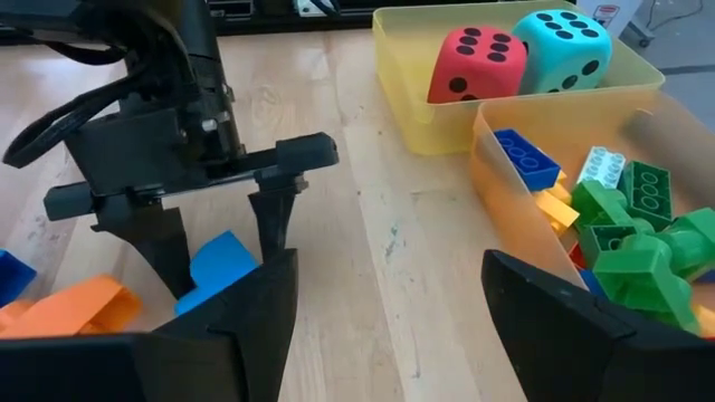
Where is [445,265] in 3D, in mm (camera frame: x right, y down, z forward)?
(67, 48, 283)

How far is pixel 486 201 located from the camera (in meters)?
0.313

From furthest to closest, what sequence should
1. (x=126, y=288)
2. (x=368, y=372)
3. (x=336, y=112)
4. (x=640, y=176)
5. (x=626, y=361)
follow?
(x=336, y=112), (x=640, y=176), (x=126, y=288), (x=368, y=372), (x=626, y=361)

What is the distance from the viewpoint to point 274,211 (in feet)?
0.743

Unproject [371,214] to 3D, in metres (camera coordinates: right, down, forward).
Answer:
(0.010, 0.010, 0.311)

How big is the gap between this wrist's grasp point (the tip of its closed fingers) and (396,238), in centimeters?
18.8

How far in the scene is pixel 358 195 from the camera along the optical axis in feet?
1.058

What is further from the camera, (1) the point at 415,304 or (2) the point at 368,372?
(1) the point at 415,304

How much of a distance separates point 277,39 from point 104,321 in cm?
39.4

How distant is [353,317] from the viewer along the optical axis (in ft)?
0.836

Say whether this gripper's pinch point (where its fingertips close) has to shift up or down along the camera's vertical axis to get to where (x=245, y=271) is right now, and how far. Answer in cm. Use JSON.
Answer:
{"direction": "down", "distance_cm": 2.7}

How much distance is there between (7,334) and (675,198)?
51.5 cm

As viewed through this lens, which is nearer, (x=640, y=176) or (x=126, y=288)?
(x=126, y=288)

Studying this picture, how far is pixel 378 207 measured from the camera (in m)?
0.316

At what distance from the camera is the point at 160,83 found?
0.627 ft

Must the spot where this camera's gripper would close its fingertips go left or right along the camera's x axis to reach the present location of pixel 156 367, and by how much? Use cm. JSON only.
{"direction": "left", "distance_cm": 3.4}

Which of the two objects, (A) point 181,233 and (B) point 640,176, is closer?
(A) point 181,233

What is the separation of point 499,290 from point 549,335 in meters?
0.021

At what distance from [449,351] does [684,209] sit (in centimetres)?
25.9

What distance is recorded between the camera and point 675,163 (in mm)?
327

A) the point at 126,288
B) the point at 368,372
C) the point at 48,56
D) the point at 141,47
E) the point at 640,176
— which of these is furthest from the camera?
the point at 48,56

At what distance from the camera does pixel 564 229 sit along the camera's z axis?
0.272 m

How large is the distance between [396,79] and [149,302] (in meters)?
0.287

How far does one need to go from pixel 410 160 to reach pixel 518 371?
0.278 m

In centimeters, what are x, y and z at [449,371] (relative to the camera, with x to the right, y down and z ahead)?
(5.9, 10.9, 23.5)

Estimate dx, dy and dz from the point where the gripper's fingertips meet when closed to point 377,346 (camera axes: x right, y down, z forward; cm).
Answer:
(0.1, 7.8, 13.4)

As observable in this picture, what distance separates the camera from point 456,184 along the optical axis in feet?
1.099
